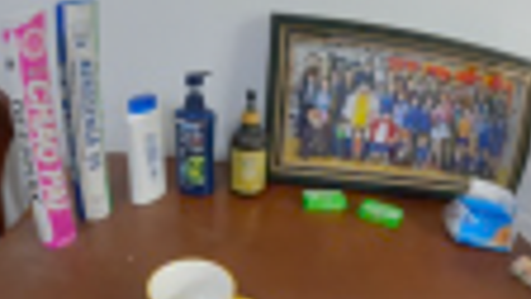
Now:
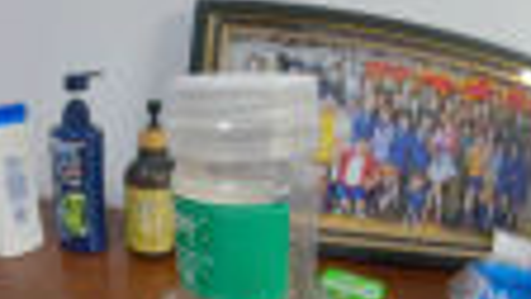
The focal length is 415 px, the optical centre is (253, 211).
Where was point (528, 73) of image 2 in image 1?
[505, 65]
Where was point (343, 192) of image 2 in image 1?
[374, 147]
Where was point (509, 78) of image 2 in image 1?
[491, 68]
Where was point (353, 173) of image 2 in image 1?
[380, 134]
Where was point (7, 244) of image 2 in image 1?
[142, 195]
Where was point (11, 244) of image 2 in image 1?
[145, 195]
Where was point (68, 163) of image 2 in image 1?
[192, 136]
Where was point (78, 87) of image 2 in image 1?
[196, 83]
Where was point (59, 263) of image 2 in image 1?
[177, 204]
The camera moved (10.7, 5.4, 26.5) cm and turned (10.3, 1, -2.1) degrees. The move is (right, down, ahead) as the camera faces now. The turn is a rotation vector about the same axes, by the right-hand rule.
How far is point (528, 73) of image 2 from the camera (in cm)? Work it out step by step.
Same point in image 1: (505, 65)
Lens distortion: too large to triangulate
Estimated depth ≈ 49.7 cm
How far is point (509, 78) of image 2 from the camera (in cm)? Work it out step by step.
Same point in image 1: (491, 68)
Lens distortion: too large to triangulate
Estimated depth ≈ 51.0 cm
